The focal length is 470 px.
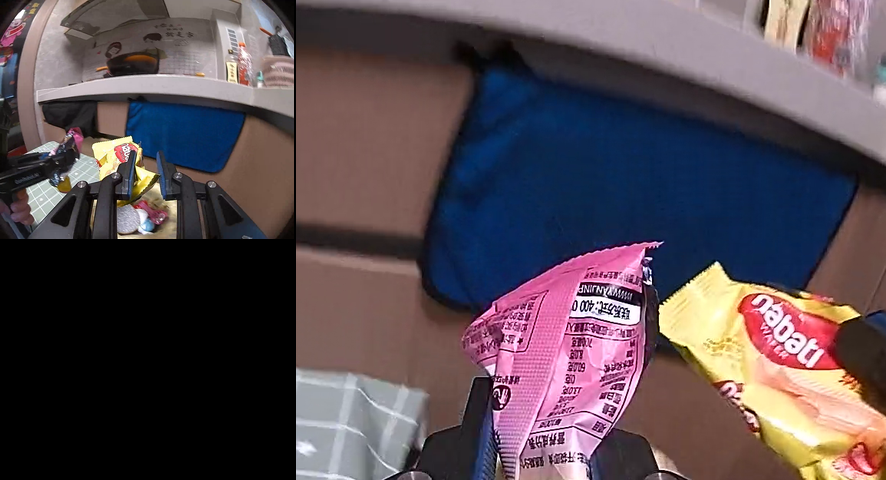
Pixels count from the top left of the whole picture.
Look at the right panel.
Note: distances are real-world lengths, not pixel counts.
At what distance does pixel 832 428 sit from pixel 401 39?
1.032 ft

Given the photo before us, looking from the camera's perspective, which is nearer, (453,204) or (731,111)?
(453,204)

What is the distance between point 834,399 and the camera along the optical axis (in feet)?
0.460

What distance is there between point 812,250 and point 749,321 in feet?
1.051

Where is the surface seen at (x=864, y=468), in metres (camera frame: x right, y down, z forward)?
(0.098, 0.077, 0.131)

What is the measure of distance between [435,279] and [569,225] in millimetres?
105

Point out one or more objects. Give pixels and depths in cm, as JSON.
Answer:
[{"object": "yellow Nabati wafer wrapper", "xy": [785, 387], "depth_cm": 14.3}, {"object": "pink snack wrapper", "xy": [572, 348], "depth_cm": 9.8}]

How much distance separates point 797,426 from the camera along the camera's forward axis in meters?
0.131

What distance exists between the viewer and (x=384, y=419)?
33.7cm

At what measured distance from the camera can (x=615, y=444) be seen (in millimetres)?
90

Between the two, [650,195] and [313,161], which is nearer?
[313,161]

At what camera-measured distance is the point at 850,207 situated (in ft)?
1.408

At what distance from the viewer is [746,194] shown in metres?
0.384

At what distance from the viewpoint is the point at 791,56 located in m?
0.326

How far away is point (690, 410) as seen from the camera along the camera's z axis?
0.476 m

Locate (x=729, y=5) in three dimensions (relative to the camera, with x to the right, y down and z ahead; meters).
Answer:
(0.259, -0.421, 0.751)

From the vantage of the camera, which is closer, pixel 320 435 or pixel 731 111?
pixel 320 435

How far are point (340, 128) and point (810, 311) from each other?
296 millimetres
